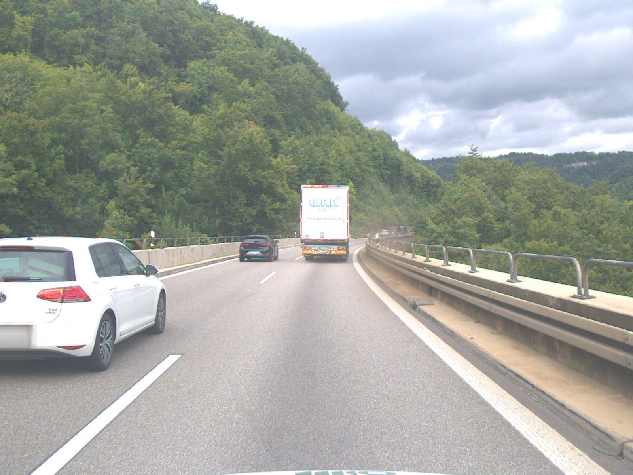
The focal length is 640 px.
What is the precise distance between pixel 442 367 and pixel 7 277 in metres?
4.75

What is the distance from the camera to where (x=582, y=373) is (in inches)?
258

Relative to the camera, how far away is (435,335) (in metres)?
9.82

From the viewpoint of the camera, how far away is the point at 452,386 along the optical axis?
6639 millimetres

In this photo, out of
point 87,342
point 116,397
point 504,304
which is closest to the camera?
point 116,397

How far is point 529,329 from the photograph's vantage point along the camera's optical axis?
8.17 meters

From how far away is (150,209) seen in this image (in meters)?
58.3

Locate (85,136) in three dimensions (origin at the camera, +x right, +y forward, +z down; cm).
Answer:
(-2192, 6050, -910)

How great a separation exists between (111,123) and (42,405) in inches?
2495

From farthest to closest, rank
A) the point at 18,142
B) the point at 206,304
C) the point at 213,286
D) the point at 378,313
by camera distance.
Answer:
the point at 18,142
the point at 213,286
the point at 206,304
the point at 378,313

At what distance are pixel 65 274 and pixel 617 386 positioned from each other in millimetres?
5271

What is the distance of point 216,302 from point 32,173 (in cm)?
4017

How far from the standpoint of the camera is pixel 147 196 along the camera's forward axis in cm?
5849

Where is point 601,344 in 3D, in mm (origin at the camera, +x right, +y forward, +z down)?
(2596, 5835, 925)

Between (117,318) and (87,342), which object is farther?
(117,318)

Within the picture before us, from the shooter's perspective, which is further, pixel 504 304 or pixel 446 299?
pixel 446 299

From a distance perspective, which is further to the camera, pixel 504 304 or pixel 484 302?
pixel 484 302

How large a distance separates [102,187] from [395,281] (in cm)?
4760

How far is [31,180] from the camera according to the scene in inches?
1939

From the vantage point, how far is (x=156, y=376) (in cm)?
690

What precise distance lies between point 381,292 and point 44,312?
1233 centimetres

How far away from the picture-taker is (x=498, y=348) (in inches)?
316

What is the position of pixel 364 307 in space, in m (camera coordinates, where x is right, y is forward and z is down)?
(1.01, 13.53, 1.41)
